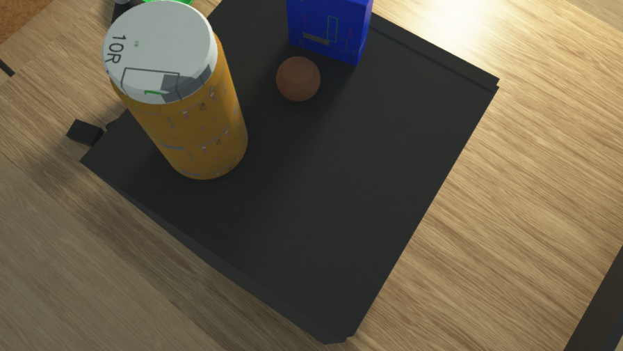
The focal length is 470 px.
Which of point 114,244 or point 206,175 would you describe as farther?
point 114,244

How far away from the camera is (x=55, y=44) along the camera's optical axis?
44.08 inches

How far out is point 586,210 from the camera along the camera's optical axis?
3.222 feet

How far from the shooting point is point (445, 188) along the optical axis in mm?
998

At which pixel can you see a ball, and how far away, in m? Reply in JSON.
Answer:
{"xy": [297, 79], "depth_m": 0.404}

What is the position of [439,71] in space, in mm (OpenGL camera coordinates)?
(122, 100, -449)

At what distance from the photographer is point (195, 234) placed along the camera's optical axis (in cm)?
39.4

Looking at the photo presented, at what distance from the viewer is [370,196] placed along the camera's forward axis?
1.334ft

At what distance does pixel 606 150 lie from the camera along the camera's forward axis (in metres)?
1.03

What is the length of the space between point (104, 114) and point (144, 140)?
0.71 meters

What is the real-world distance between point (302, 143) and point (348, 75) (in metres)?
0.08

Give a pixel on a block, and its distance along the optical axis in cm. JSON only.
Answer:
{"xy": [85, 133], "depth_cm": 101.6}

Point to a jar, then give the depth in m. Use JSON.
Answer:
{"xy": [177, 86], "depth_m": 0.275}

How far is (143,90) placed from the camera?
10.77 inches

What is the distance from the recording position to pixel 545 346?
89.1 centimetres

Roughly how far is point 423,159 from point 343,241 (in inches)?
4.08

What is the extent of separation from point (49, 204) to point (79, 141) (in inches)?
43.65

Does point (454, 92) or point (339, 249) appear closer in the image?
point (339, 249)

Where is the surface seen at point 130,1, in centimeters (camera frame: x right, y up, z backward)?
(-31.0, 29.8, -80.3)

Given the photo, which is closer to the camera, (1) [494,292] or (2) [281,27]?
(2) [281,27]
